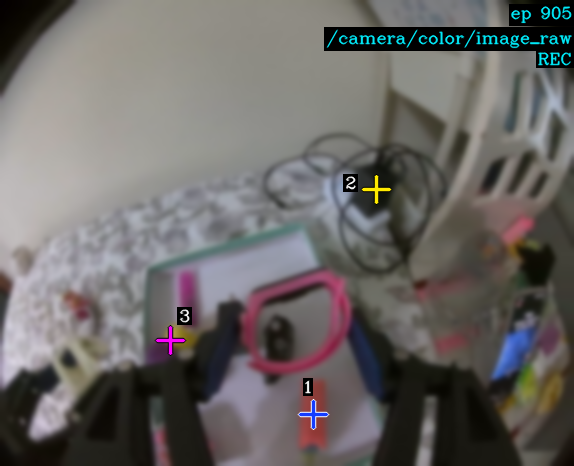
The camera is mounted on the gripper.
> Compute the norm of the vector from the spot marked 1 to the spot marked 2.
Approximately 0.240 m.
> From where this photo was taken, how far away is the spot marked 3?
Approximately 0.190 m.
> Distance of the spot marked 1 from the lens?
Approximately 0.142 m.
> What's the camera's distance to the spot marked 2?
Approximately 0.238 m.
